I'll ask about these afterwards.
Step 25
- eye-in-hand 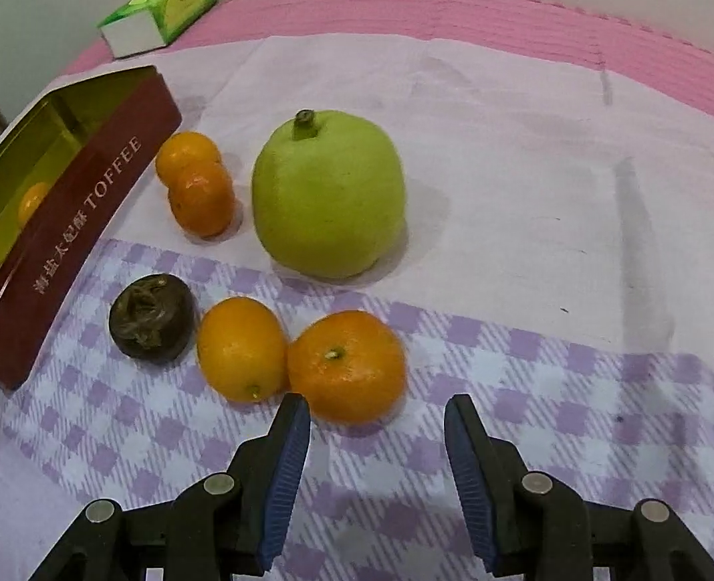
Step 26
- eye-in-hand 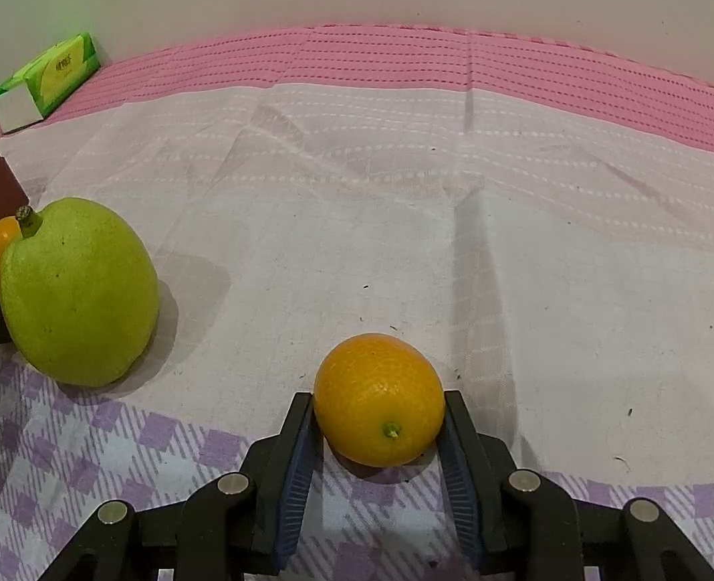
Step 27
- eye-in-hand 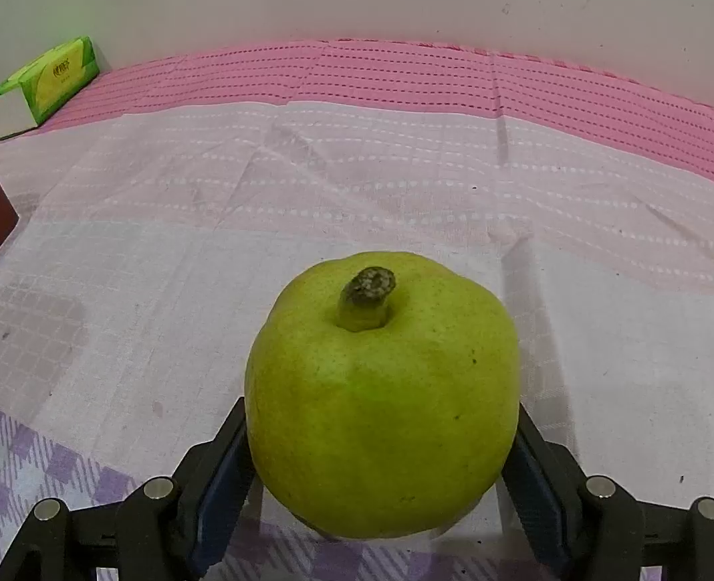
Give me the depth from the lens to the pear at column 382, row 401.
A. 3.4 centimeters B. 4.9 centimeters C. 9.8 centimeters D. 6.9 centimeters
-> D.
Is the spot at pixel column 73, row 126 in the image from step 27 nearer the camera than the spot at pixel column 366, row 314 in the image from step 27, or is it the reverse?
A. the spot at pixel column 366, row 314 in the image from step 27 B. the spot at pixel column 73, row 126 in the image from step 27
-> A.
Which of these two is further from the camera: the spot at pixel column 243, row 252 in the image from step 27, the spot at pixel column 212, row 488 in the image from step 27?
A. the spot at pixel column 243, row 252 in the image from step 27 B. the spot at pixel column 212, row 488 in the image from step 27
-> A.
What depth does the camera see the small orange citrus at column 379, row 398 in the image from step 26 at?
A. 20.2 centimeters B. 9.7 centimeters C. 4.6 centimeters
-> B.
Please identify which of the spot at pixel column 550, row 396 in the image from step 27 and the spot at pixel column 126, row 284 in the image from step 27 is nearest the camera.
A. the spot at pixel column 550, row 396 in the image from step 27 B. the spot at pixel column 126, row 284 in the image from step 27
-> A.
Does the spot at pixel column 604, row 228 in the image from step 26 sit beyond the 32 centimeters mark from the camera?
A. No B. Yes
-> A.
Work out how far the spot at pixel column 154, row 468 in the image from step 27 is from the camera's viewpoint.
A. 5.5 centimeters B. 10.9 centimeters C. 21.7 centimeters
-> B.
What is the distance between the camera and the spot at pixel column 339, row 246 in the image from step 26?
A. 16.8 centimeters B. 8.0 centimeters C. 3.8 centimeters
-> A.
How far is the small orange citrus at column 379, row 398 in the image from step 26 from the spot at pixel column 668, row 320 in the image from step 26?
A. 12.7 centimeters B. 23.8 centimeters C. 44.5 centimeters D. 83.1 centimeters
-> A.
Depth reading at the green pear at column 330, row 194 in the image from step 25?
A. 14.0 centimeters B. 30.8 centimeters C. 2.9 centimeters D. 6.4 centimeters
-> A.
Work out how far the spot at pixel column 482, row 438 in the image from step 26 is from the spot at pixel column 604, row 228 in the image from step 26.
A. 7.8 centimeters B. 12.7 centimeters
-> B.
